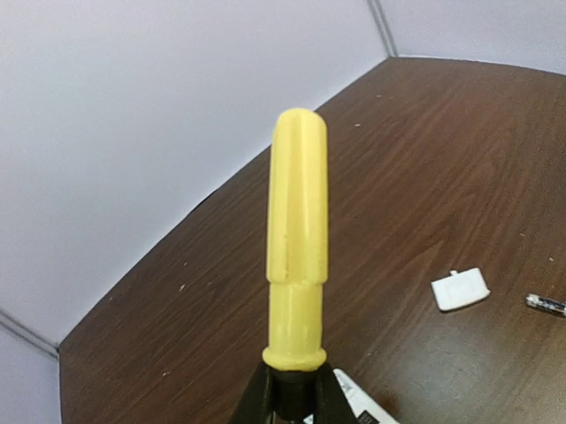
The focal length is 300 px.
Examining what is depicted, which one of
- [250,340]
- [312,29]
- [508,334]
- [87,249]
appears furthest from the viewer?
[312,29]

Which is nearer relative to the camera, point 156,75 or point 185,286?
point 185,286

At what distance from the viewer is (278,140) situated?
9.1 cm

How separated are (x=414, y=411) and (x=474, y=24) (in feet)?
2.43

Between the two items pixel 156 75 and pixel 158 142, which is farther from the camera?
pixel 158 142

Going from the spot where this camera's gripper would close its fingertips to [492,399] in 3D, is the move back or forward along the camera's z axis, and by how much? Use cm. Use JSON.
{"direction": "forward", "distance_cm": 7.5}

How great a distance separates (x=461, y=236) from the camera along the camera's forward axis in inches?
11.14

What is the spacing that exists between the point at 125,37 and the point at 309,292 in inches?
22.87

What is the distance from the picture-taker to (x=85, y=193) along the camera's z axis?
0.48 m

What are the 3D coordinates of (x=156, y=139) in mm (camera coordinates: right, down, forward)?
(-263, -160, 529)

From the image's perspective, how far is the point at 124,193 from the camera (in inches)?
20.82

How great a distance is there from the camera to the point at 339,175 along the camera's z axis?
1.472 feet

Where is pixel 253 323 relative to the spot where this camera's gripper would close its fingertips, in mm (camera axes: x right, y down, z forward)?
(-44, 67, 238)

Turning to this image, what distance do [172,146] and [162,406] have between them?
464mm

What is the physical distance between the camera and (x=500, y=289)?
0.22m

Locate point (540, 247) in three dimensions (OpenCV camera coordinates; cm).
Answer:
(25.0, 2.7, 22.4)

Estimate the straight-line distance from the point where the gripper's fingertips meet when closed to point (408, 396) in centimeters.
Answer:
17.5

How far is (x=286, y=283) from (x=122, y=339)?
470mm

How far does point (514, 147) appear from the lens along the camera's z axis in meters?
0.32

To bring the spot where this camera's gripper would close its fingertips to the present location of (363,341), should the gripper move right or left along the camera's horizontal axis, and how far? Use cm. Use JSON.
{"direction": "right", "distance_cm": 6.7}

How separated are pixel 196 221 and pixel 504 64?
28.55 inches

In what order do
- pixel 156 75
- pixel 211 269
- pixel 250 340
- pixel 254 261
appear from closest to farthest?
pixel 250 340 → pixel 254 261 → pixel 211 269 → pixel 156 75

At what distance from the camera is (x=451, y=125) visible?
40.8cm

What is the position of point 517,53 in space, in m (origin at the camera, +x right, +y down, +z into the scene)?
(0.498, -0.366, 0.449)

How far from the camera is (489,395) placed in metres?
0.17

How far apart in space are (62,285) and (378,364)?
632mm

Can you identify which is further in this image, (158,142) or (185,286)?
(158,142)
